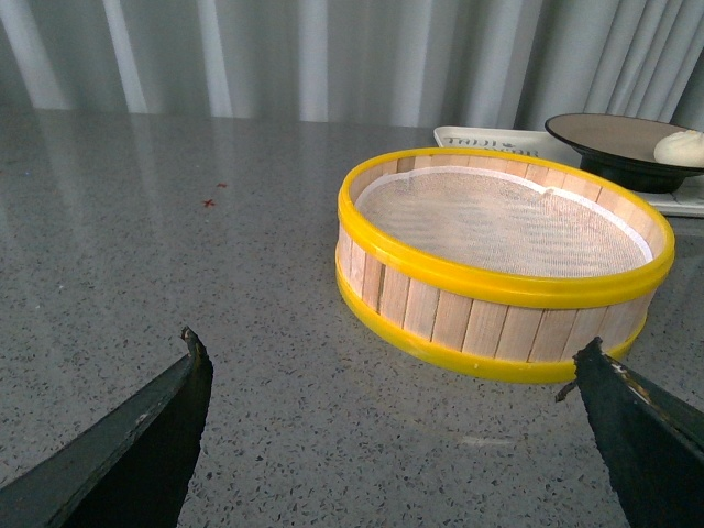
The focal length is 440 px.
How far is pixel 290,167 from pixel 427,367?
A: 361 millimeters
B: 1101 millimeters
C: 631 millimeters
A
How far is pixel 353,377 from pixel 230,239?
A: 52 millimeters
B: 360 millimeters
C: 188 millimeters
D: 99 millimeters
C
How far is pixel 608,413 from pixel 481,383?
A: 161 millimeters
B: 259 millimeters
A
